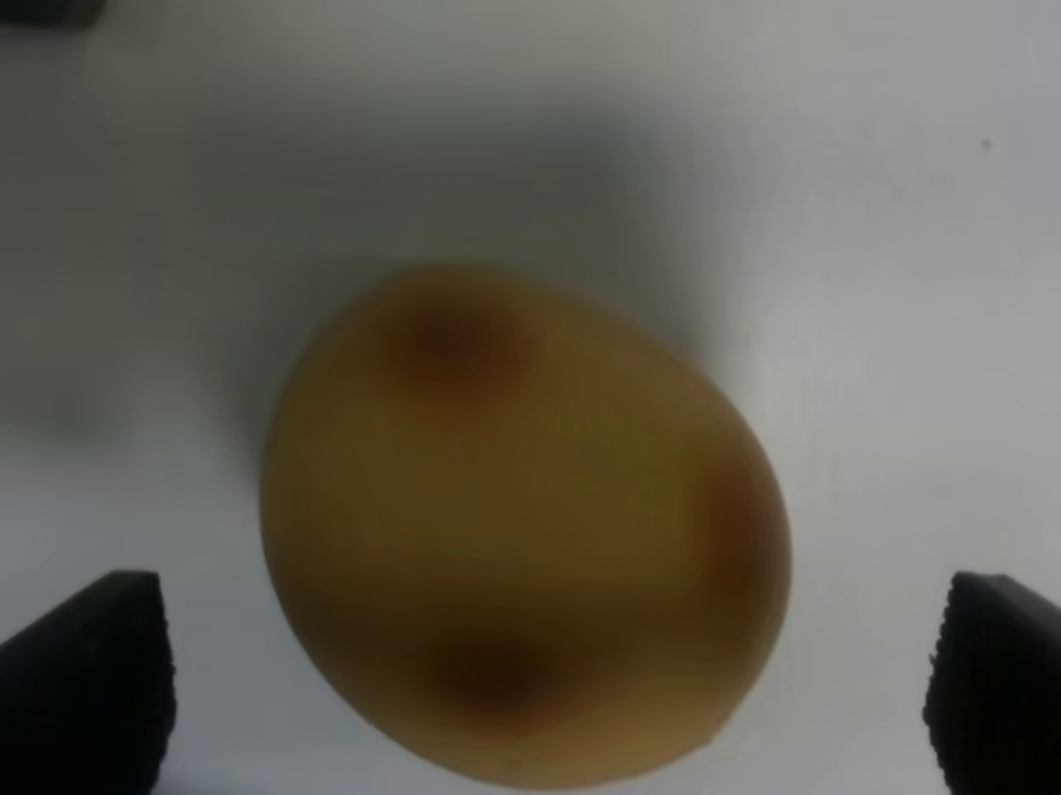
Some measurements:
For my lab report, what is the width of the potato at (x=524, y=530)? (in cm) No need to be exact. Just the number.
7
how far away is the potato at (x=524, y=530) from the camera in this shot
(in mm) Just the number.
119
